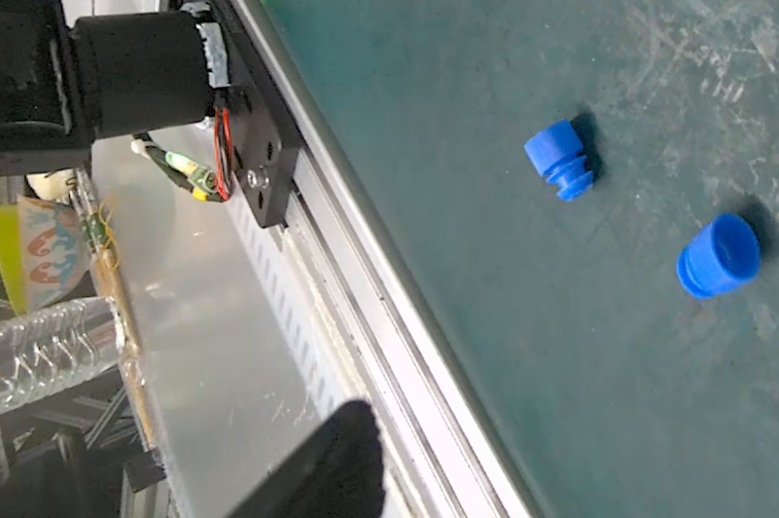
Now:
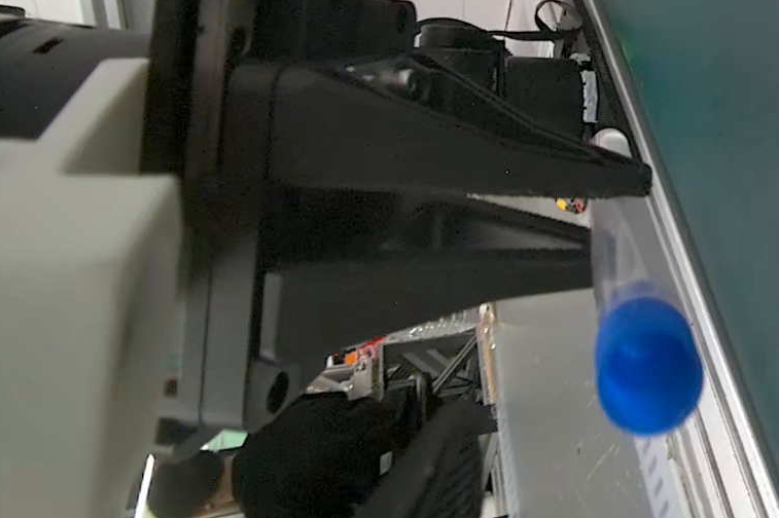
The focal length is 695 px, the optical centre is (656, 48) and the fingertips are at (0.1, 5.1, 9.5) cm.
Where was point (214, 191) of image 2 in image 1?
out of view
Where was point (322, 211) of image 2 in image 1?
out of view
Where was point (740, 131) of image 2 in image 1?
[410, 67]
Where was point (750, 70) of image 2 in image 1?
out of view
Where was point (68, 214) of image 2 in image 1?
out of view
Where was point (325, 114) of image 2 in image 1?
out of view
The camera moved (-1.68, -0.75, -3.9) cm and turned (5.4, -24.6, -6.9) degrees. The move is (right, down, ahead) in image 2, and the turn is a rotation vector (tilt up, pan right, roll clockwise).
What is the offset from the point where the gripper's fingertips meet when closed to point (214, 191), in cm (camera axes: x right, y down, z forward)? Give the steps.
In image 1: out of view, so can't triangulate
Depth ≈ 13.8 cm
Right of the camera = (x − centre x) × depth ÷ focal length = (214 − 656) × 13.8 ÷ 695 = -8.8 cm
Down from the camera = (y − centre y) × depth ÷ focal length = (191 − 48) × 13.8 ÷ 695 = 2.8 cm
From the fingertips = (right, down, depth) − fingertips = (-8.8, 2.8, 13.8) − (0.1, 5.1, 9.5) = (-8.9, -2.3, 4.3) cm
If I closed now, would that point be between the fingertips? no
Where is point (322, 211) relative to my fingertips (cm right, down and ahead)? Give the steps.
In image 1: out of view, so can't triangulate
Depth ≈ 15.3 cm
Right of the camera ≈ -7.4 cm
Down from the camera ≈ 3.4 cm
From the fingertips = (right, down, depth) − fingertips = (-7.4, 3.4, 15.3) − (0.1, 5.1, 9.5) = (-7.5, -1.7, 5.8) cm
If I closed now, would that point be between the fingertips? no
